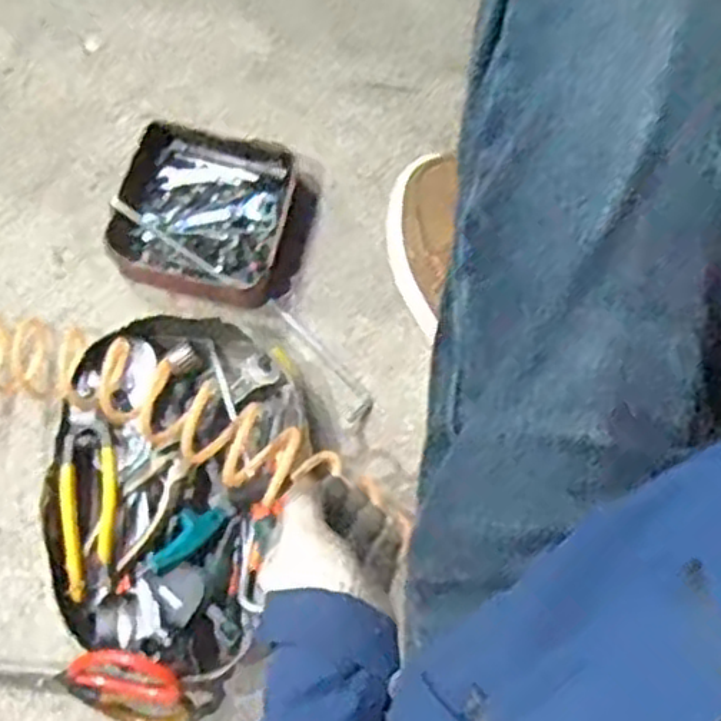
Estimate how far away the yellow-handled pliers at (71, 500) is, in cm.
80.4
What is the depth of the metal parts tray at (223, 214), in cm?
89.0
